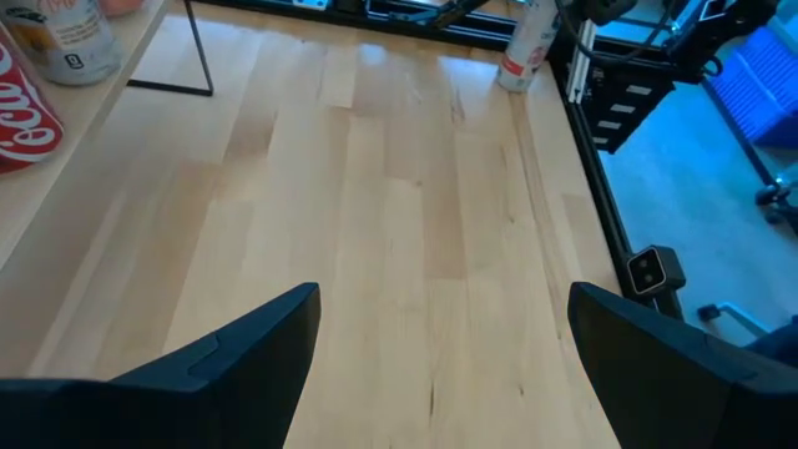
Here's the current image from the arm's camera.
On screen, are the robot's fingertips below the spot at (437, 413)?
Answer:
No.
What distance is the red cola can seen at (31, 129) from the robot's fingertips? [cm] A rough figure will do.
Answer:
The gap is 28 cm.
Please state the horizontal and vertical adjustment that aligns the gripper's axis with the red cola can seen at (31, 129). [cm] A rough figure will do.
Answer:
Move the gripper 23 cm left and 3 cm up.
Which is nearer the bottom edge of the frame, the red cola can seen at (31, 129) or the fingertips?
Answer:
The fingertips are nearer the bottom of the frame than the red cola can seen at (31, 129).
